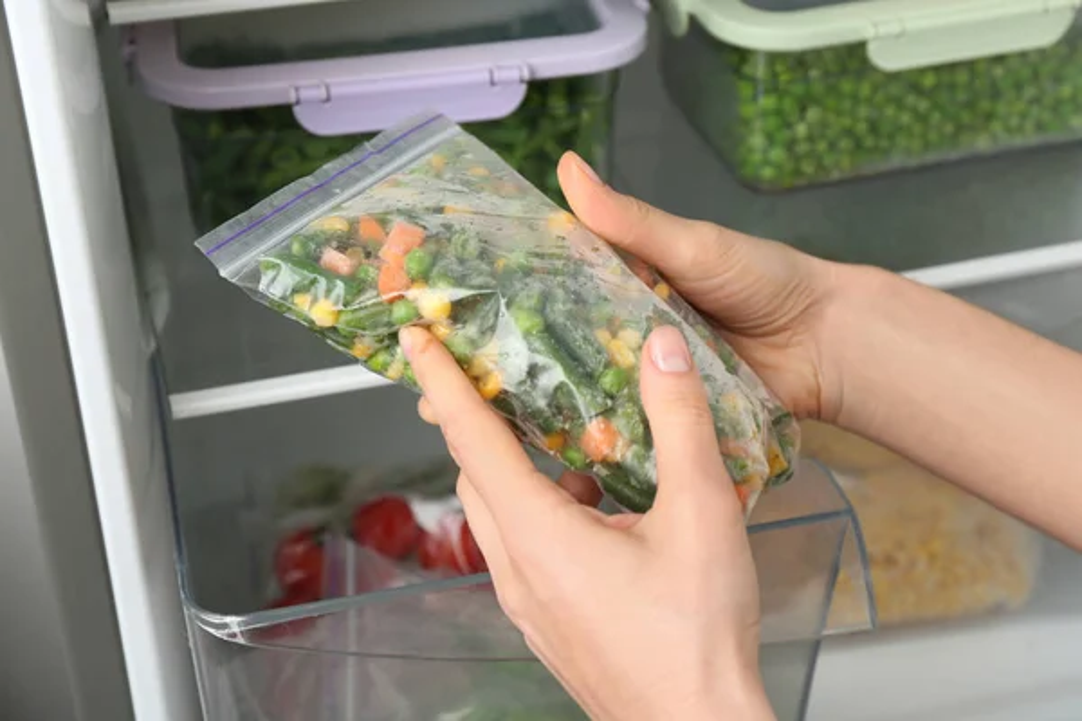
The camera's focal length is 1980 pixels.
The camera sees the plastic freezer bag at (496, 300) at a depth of 24.7 in.
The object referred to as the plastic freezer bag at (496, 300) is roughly 7.3 in long.
